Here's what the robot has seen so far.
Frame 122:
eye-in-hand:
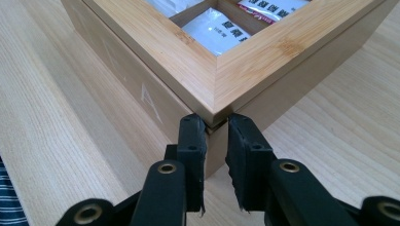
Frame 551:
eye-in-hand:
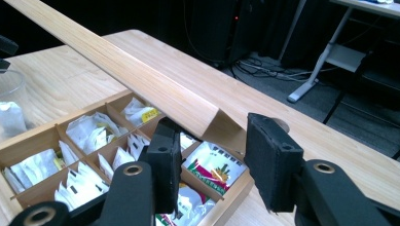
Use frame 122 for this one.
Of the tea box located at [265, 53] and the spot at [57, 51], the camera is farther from the spot at [57, 51].
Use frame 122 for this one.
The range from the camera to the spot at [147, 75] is 0.120 m.
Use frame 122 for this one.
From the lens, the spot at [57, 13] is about 0.271 m away.
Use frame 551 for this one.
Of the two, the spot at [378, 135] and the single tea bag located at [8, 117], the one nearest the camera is the single tea bag located at [8, 117].
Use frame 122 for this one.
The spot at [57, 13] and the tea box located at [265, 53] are 0.283 m apart.
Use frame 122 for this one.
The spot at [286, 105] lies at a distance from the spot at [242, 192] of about 0.122 m.
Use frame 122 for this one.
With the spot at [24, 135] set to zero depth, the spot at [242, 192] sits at -0.105 m.
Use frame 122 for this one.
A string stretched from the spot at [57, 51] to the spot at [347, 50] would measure 0.285 m.
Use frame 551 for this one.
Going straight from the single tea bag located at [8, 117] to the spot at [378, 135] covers 2.055 m.
